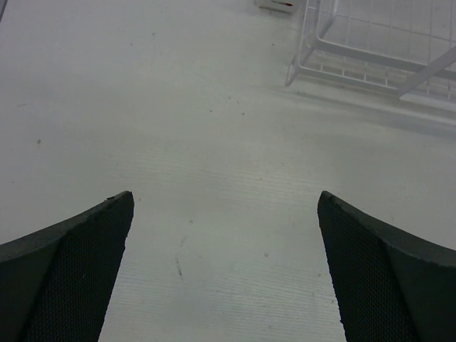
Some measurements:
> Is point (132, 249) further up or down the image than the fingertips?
down
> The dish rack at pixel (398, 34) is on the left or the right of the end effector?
right
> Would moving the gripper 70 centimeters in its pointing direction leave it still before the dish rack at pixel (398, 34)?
no
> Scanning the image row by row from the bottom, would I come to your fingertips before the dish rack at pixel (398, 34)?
yes
